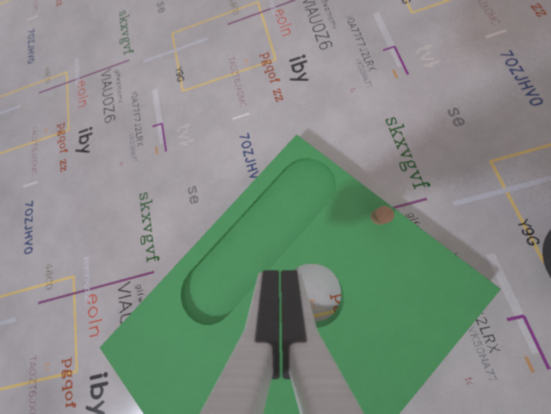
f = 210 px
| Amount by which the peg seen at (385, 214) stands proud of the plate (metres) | 0.011 |
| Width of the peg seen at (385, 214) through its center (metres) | 0.011 |
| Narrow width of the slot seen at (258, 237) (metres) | 0.041 |
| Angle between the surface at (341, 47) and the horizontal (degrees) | 0 |
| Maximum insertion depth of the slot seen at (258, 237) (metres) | 0.005 |
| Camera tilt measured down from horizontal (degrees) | 77 |
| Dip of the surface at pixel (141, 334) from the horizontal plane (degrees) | 0 |
